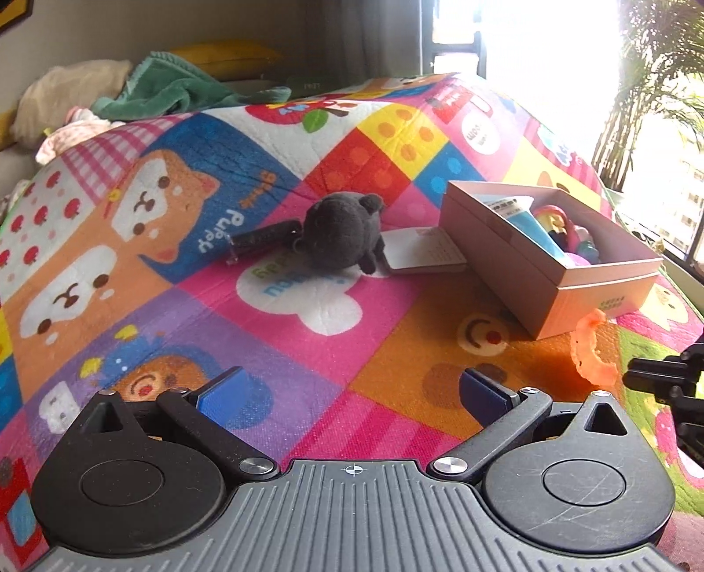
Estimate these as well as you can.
viewer distance to the box at column 519, row 251: 25.0 cm
greater camera distance (the dark grey plush toy at column 341, row 235, the dark cylinder at column 264, row 240): the dark cylinder
lens-to-flat white card at column 422, row 251 distance: 33.2 cm
depth order the blue tube at column 528, row 220 vs the green cloth at column 176, row 92 - farther: the green cloth
